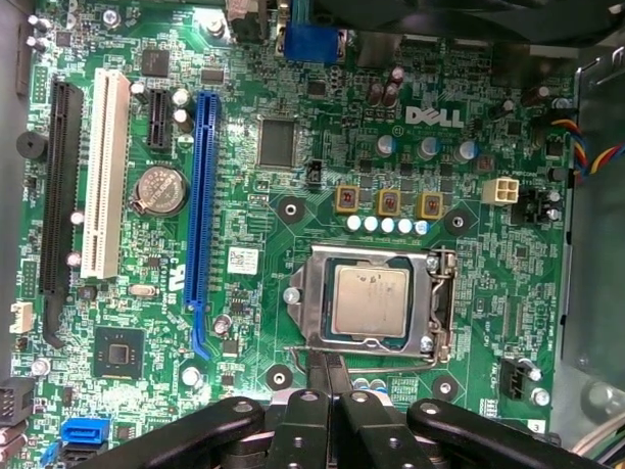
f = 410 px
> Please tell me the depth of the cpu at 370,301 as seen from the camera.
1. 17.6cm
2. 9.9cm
1. 17.6cm
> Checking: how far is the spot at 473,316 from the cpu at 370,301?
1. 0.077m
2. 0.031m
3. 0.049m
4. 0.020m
3. 0.049m
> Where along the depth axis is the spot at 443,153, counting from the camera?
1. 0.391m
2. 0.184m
2. 0.184m
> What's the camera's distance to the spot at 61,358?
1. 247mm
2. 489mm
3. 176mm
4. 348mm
3. 176mm
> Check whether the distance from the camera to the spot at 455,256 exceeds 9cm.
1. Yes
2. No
1. Yes
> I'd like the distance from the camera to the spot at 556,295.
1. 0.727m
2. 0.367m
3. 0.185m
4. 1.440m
3. 0.185m
